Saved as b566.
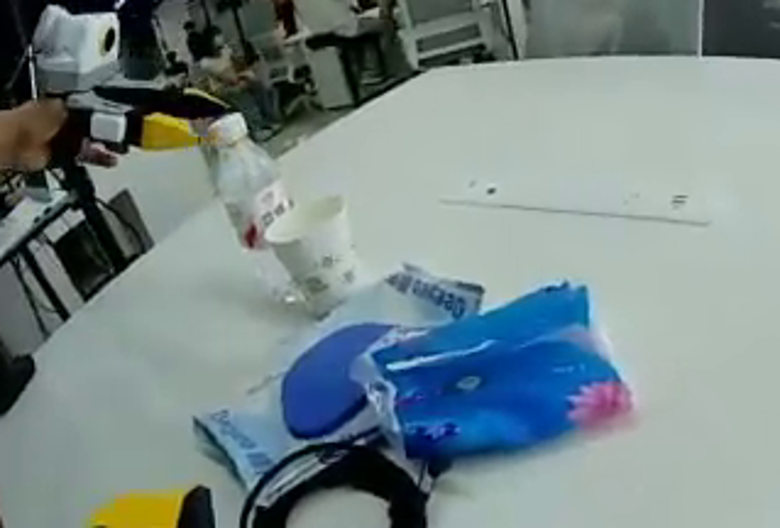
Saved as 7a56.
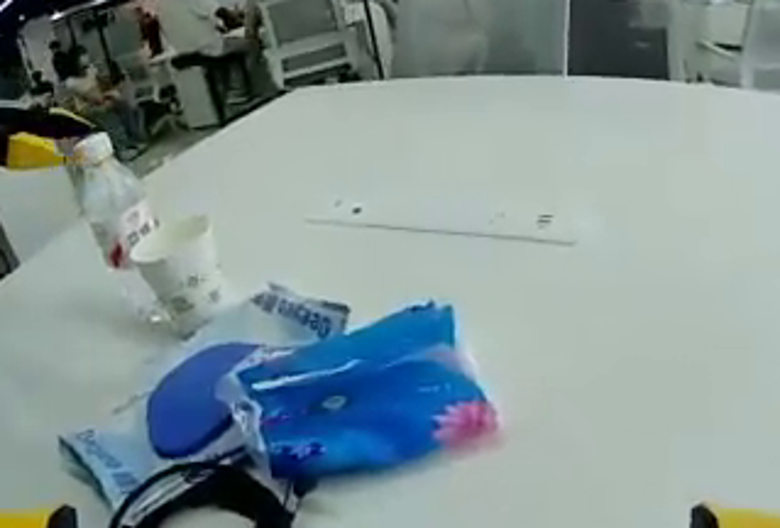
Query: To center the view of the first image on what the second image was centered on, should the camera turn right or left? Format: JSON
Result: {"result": "right"}
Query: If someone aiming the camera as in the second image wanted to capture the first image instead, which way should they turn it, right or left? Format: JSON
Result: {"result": "left"}
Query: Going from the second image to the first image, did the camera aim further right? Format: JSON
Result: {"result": "no"}
